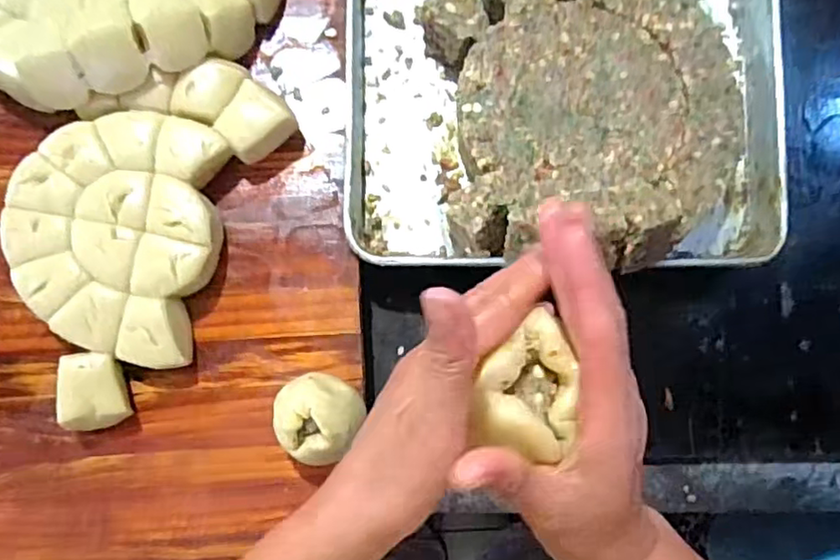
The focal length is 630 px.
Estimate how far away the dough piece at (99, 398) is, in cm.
53.0
